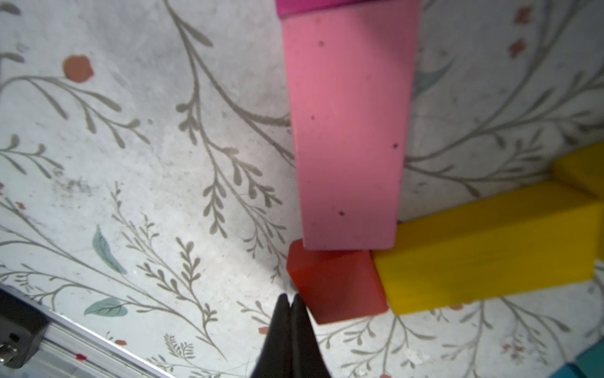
The yellow block at pixel column 483, row 255 lies at roughly 64 millimetres from the camera.
The distance between the camera and the loose red block at pixel column 337, row 284 comes out to 73 millimetres.
The loose red block at pixel column 337, row 284 measures 28 millimetres across.
The depth at the pink block at pixel column 349, row 131 is 53 millimetres.
